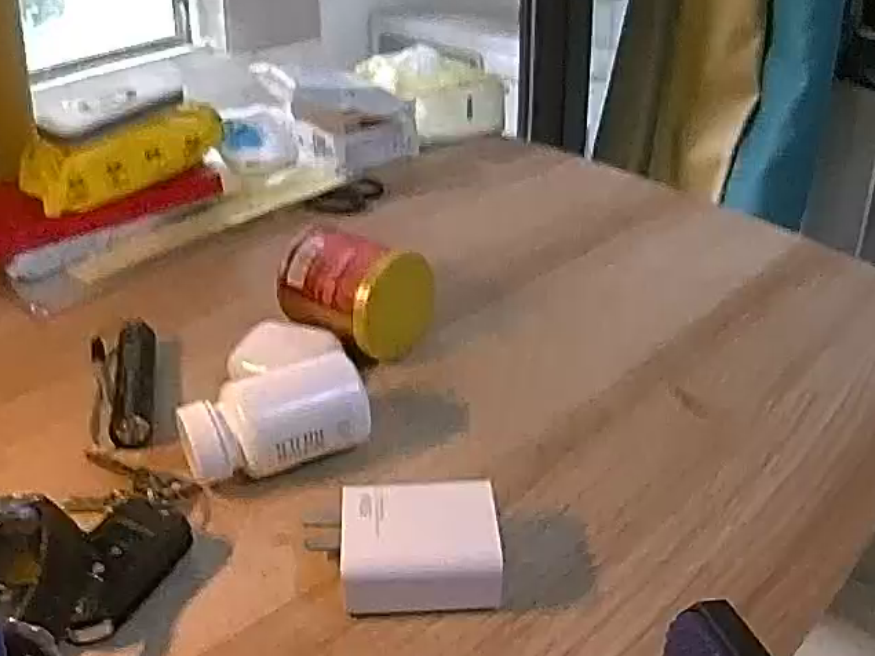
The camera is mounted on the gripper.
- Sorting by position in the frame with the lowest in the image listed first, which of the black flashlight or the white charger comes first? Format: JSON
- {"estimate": "the white charger"}
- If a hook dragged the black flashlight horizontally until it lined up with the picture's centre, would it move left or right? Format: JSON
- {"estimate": "right"}
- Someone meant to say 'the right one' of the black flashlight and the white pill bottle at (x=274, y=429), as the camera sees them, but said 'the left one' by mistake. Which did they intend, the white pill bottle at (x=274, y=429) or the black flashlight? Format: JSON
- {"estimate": "the white pill bottle"}
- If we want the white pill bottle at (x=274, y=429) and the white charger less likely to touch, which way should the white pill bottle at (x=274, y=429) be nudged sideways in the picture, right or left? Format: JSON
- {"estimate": "left"}
